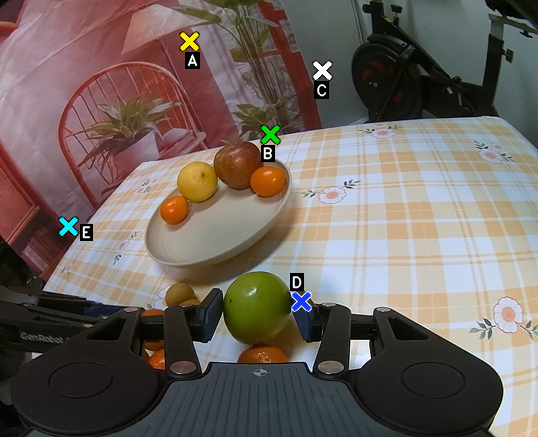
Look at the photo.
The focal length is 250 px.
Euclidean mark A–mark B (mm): 458
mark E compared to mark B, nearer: mark E
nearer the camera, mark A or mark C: mark A
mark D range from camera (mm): 117
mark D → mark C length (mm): 1429
